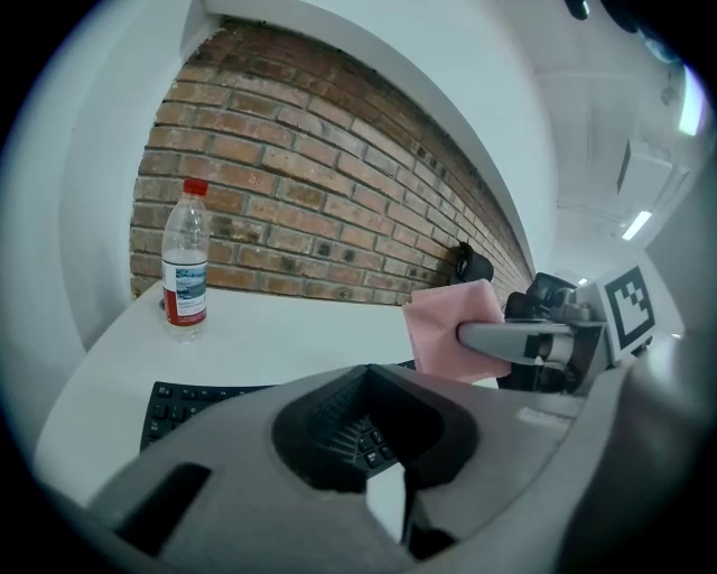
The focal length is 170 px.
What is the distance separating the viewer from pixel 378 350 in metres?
0.352

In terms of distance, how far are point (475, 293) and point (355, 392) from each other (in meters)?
0.145

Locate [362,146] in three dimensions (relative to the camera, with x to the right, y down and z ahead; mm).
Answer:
(-3, -382, 387)

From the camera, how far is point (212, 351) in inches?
7.58

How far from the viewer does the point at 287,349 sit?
26.6cm

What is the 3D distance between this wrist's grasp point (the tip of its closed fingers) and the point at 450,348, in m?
0.094

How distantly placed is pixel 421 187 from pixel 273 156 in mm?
468

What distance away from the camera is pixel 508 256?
3.923 feet

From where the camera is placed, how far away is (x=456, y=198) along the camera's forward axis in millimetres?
631

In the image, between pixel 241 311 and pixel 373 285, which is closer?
pixel 241 311

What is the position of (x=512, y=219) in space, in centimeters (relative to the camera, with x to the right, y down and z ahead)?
(96.6, -42.9, 84.3)

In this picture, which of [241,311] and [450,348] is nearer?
[450,348]

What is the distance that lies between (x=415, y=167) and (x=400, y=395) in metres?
0.628

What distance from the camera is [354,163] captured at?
39.6 cm

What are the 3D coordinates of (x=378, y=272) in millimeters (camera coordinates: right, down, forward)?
(50, -42, 569)

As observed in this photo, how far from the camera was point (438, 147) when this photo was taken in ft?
1.620

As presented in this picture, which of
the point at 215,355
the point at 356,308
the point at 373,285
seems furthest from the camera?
the point at 373,285

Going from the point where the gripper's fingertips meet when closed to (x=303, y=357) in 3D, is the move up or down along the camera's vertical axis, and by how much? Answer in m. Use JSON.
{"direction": "down", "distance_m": 0.068}

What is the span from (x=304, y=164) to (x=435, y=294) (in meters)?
0.410

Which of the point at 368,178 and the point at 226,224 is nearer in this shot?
the point at 226,224

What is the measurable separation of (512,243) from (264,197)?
1751mm

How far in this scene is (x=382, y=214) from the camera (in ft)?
1.626

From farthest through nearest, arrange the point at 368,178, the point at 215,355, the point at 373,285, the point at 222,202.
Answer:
the point at 373,285
the point at 368,178
the point at 222,202
the point at 215,355

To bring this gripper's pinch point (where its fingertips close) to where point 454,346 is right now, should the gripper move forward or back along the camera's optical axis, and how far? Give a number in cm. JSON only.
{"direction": "forward", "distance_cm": 4.5}

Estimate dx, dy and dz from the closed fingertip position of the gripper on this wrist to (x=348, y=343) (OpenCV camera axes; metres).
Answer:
(-0.038, 0.069, 0.232)

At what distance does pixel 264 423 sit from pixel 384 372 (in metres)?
0.068

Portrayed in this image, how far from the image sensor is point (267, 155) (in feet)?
0.969
